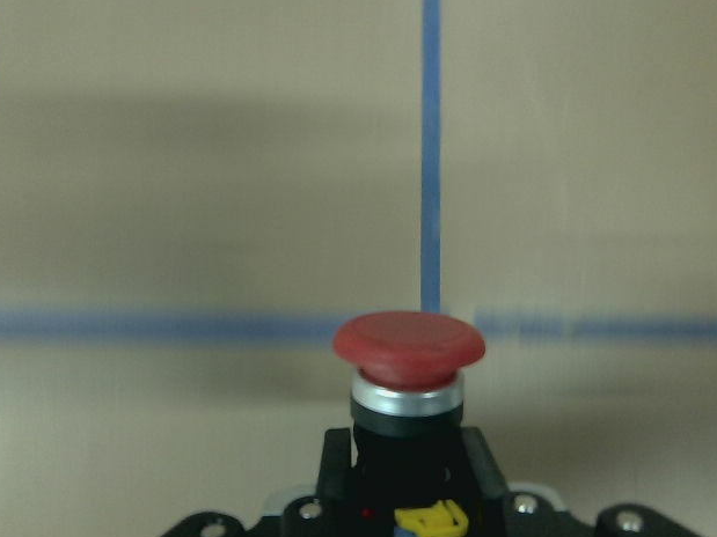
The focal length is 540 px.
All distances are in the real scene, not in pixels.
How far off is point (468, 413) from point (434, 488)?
15.0 cm

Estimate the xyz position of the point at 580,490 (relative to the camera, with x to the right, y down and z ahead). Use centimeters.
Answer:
(11.2, 11.2, 27.1)

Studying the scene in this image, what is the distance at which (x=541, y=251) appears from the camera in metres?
0.283

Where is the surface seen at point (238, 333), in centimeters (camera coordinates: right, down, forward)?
(-6.1, 3.3, 27.3)

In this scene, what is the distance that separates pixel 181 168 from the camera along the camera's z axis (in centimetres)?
28.2

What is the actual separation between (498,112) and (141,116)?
190 millimetres

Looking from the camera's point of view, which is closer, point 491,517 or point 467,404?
point 491,517

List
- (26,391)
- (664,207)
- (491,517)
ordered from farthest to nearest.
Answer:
(664,207) → (26,391) → (491,517)

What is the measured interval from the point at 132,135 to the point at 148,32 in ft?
0.190

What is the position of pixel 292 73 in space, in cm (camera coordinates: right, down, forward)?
(-3.6, -10.5, 28.9)

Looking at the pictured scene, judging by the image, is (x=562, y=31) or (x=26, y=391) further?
(x=562, y=31)

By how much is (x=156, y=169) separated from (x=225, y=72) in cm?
6.4

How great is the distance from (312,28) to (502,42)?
0.104 metres

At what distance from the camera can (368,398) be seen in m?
0.134

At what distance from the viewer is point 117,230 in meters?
0.277

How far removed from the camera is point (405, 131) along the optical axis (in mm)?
288

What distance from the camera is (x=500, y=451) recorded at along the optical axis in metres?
0.272

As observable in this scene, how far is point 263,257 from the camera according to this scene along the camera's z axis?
0.278 m

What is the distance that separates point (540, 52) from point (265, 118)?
155 mm

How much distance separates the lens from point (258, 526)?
115 millimetres

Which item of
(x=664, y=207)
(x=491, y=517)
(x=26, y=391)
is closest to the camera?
(x=491, y=517)

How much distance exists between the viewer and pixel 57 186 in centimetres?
27.8

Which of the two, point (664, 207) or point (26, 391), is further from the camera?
point (664, 207)
